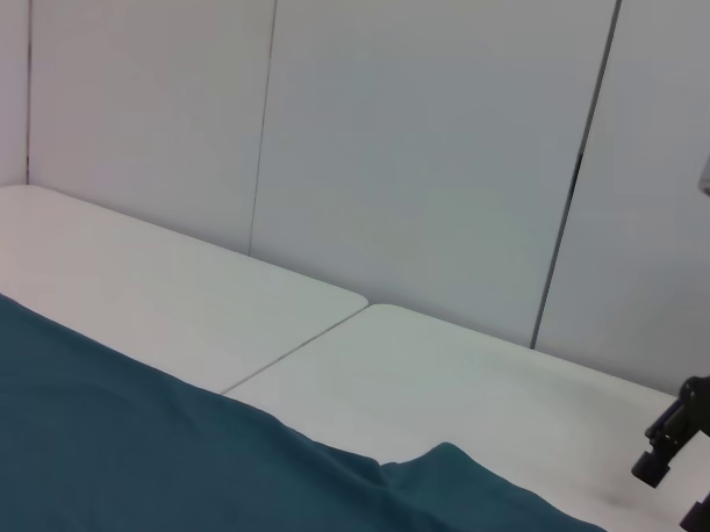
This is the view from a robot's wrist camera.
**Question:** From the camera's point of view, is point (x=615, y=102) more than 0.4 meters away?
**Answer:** yep

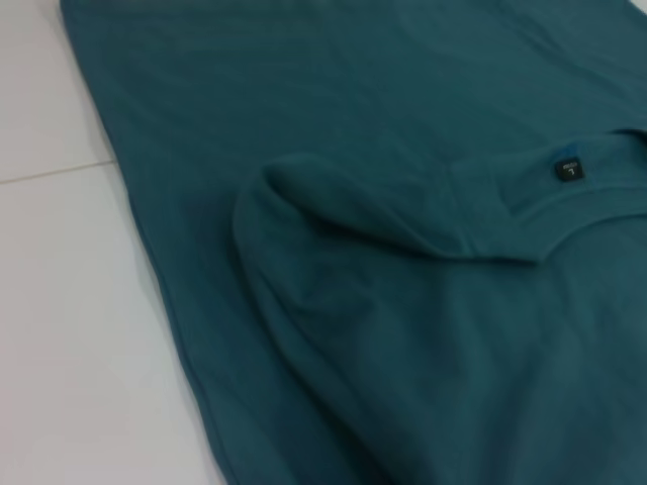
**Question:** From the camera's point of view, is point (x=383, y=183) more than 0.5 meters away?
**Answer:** nope

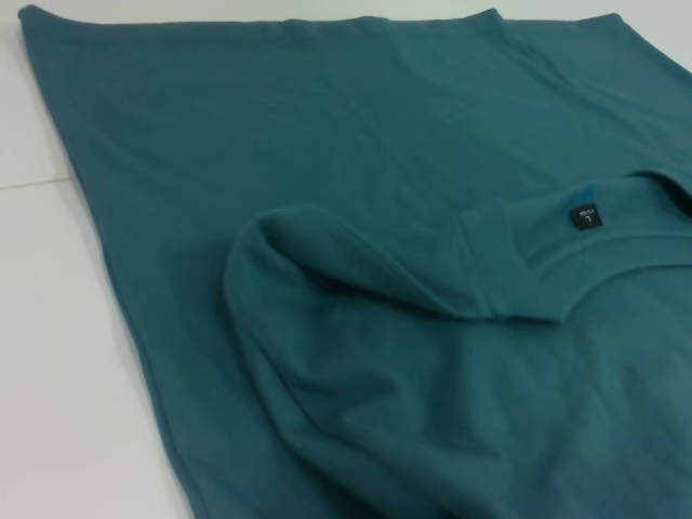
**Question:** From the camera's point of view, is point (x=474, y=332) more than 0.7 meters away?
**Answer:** nope

